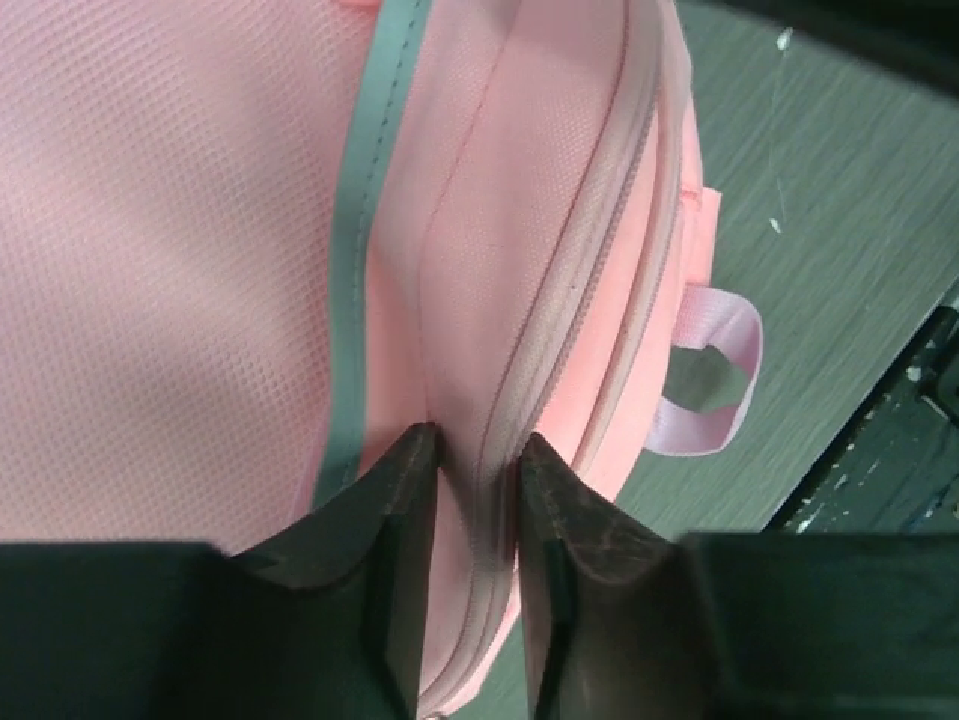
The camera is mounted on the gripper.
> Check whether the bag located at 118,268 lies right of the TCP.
No
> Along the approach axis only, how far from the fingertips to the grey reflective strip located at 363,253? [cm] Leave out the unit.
5.0
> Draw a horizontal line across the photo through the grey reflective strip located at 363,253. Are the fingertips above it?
No
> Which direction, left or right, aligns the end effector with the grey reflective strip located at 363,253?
left
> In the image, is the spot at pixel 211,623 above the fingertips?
No
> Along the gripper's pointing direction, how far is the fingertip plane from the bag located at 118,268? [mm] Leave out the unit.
40
